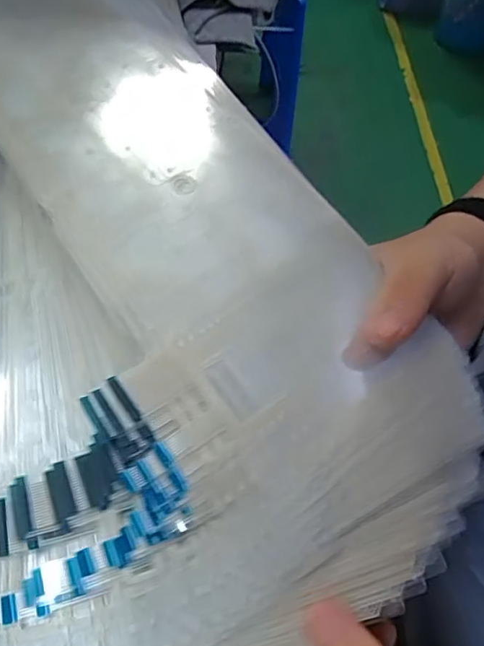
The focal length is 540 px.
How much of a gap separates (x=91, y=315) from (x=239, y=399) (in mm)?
77

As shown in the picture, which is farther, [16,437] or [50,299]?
[50,299]

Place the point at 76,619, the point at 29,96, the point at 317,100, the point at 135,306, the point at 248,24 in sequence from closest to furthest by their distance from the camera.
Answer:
the point at 76,619
the point at 135,306
the point at 29,96
the point at 248,24
the point at 317,100

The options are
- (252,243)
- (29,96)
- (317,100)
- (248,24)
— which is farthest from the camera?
(317,100)

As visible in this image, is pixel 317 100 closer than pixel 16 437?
No

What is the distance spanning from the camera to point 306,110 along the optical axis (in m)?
1.794

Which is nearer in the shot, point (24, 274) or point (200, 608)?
point (200, 608)

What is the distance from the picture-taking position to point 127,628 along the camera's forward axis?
18.6cm

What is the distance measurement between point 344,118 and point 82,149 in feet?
5.707

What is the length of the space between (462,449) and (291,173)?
16.3 centimetres

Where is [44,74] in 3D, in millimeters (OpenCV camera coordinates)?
(-119, -148, 308)

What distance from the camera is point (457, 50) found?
197.0 cm

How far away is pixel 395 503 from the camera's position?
0.222 metres

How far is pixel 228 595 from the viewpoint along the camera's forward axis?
0.634 feet

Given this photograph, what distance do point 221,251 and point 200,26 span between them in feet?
0.742

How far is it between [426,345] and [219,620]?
0.144 meters

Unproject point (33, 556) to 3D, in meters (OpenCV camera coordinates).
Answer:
(-0.076, 0.083, 0.191)

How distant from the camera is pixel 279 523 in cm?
20.3

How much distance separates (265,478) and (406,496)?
6.0 cm

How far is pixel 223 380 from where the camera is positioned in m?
0.223

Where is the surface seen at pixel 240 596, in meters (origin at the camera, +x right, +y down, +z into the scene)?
(-0.002, 0.095, 0.194)

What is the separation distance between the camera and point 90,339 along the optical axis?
23.3cm

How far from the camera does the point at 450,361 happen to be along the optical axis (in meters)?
0.259
